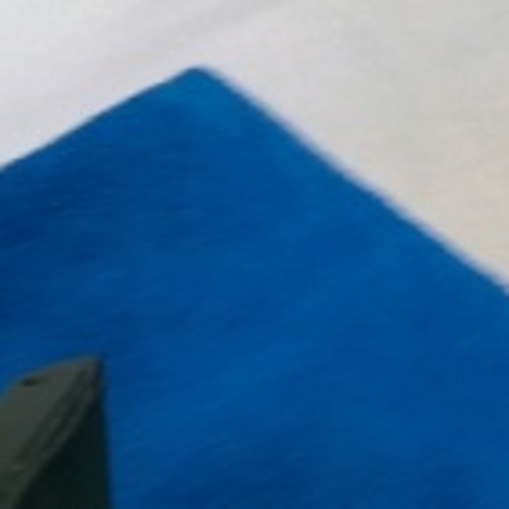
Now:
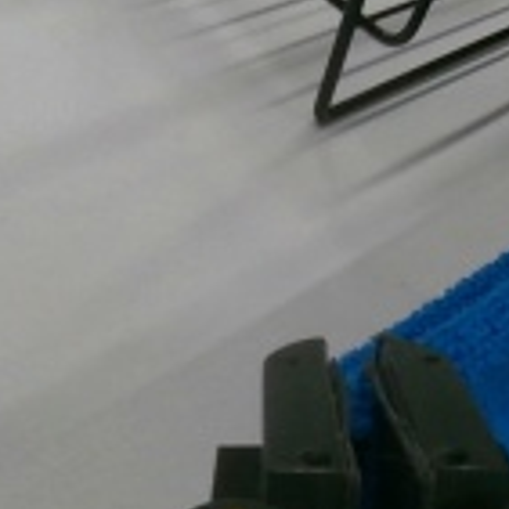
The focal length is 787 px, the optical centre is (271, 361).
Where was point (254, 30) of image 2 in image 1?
out of view
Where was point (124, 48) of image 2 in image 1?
out of view
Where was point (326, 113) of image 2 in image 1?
out of view
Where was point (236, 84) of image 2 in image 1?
out of view
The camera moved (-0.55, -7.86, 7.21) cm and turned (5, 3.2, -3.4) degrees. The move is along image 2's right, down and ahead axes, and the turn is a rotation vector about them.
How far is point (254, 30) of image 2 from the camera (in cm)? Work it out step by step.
Match in image 1: out of view, so can't triangulate
Depth by eye ≈ 24.8 cm
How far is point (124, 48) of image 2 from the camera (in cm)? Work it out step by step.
Match in image 1: out of view, so can't triangulate
Depth by eye ≈ 22.8 cm
